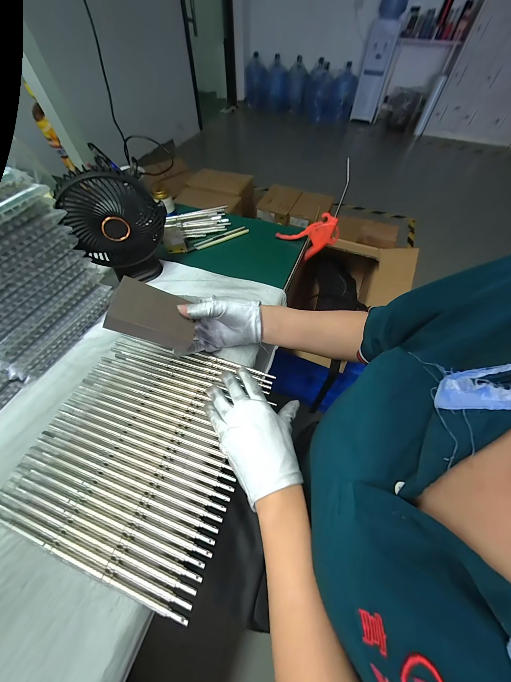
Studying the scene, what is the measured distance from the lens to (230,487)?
0.904ft

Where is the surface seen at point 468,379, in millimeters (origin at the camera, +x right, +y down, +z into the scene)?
(134, 24, 151)

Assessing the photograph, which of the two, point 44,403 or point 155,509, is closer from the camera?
point 155,509

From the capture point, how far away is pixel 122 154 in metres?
0.607

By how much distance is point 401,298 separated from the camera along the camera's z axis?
290 millimetres

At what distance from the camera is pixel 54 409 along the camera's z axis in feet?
1.120

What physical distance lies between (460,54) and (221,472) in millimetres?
1836

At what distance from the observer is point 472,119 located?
64.13 inches

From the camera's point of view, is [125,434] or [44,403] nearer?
[125,434]

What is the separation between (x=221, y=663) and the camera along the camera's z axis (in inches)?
30.07

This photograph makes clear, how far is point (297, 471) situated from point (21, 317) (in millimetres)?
400

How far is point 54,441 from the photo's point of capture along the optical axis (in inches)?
12.39

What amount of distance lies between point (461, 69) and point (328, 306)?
5.024ft

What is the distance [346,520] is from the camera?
0.191 meters

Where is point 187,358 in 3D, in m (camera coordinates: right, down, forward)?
(-0.105, 0.027, 0.370)

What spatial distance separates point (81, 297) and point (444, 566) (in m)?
0.503

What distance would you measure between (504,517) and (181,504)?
27.2cm

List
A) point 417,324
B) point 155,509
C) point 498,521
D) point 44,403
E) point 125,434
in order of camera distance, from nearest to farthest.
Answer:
1. point 498,521
2. point 417,324
3. point 155,509
4. point 125,434
5. point 44,403

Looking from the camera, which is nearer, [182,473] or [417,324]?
[417,324]

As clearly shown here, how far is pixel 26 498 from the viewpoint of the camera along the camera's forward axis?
280 millimetres

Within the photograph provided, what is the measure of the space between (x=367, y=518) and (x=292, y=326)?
0.231 metres

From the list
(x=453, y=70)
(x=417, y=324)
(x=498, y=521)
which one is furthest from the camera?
(x=453, y=70)

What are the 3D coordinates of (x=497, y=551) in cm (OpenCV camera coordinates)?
(12.9, 11.2, 12.8)
